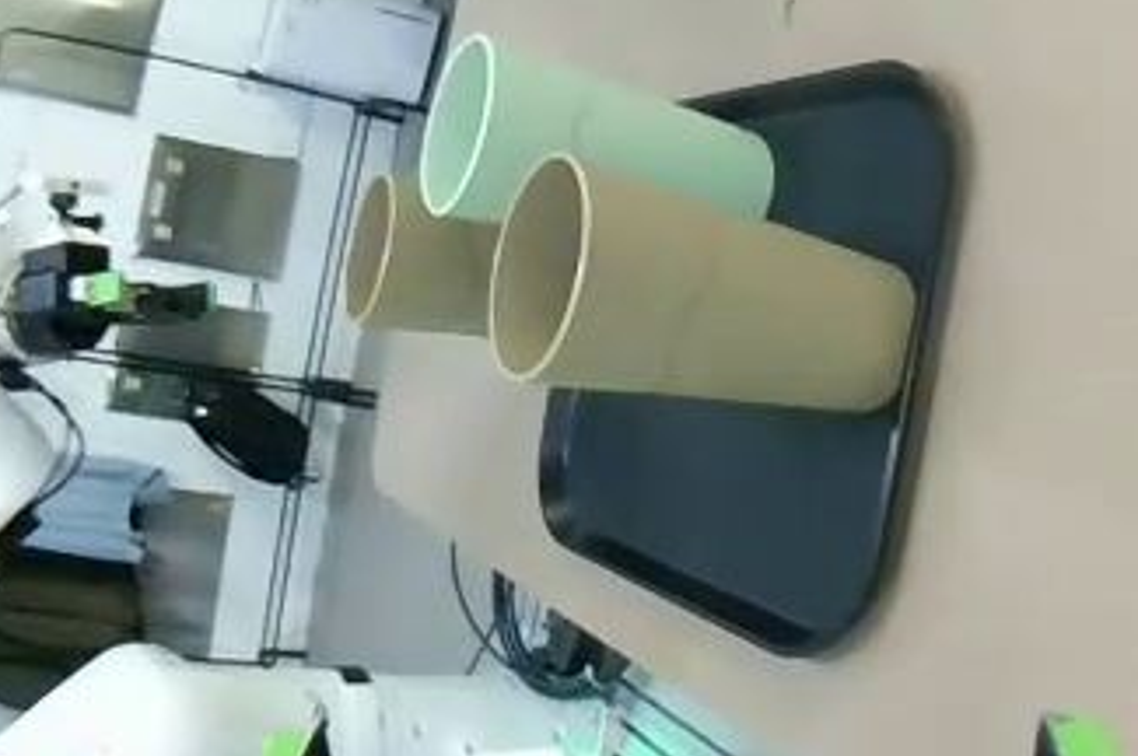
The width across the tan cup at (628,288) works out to 2.7 in.
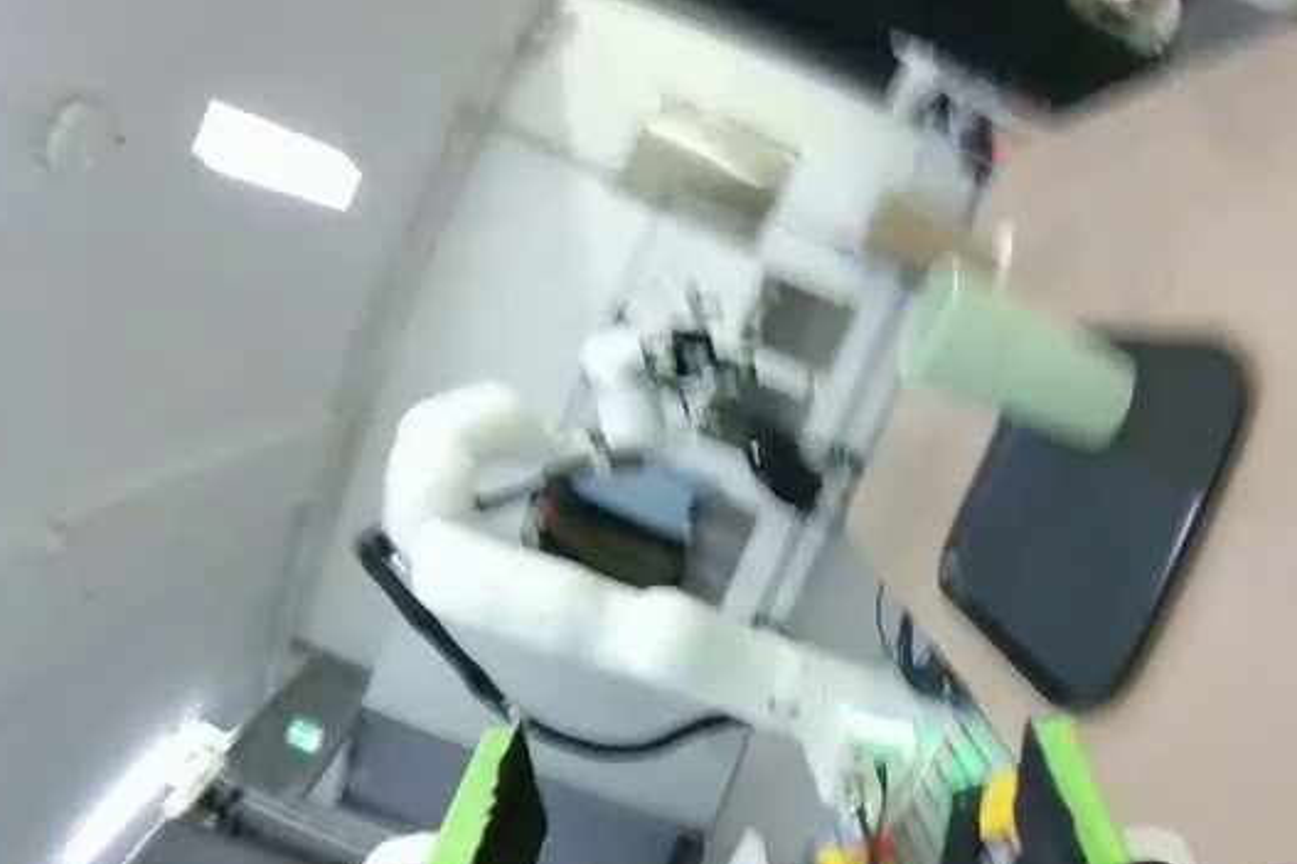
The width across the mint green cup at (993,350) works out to 3.0 in.
